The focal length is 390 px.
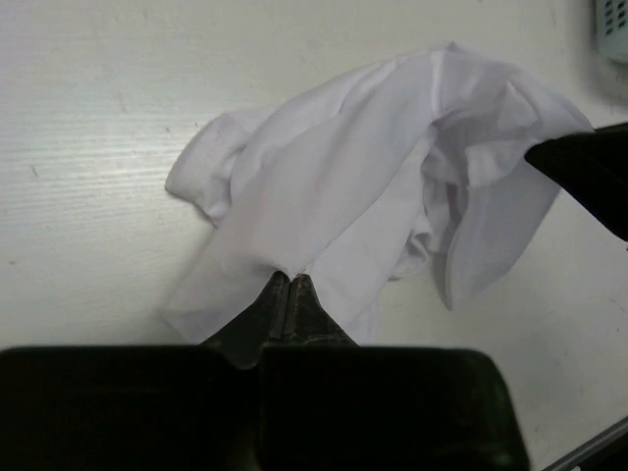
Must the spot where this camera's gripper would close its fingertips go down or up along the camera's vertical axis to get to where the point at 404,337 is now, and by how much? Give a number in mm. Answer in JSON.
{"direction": "down", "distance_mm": 65}

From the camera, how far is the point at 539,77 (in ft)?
1.311

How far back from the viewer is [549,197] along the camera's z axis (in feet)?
0.862

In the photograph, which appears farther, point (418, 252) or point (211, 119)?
point (418, 252)

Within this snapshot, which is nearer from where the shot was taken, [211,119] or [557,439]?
[211,119]

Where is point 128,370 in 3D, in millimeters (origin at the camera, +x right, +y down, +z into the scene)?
(-16, 11, 33)

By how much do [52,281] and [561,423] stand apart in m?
0.491

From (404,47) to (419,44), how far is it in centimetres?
1.7

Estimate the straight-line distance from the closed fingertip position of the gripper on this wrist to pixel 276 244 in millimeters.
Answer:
72

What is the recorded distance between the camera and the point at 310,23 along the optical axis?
29.0cm

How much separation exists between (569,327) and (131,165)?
1.498 ft

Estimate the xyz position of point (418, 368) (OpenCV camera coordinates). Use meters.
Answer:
(0.010, 0.011, 0.033)

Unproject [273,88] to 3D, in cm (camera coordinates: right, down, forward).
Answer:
(-2.4, -10.8, 27.7)

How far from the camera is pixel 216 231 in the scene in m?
0.258

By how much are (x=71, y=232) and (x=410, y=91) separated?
0.773ft

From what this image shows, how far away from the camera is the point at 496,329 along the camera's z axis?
1.206 feet

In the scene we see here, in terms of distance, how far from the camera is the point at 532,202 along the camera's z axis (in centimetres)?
26.9

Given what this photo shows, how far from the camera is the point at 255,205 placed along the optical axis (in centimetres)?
23.4

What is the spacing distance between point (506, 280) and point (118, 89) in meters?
0.366

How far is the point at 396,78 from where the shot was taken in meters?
0.270

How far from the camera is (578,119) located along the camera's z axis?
23.1 cm

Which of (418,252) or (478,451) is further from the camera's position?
(418,252)

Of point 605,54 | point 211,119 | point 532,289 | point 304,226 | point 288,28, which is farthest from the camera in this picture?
point 605,54

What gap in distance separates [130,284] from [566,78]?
1.577ft

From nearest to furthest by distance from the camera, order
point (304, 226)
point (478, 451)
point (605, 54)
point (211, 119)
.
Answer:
point (478, 451) → point (304, 226) → point (211, 119) → point (605, 54)

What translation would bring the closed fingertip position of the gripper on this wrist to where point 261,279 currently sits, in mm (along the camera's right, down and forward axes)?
(-21, 6, 73)

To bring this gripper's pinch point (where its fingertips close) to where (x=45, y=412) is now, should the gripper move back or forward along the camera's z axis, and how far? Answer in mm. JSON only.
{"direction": "back", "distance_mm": 118}
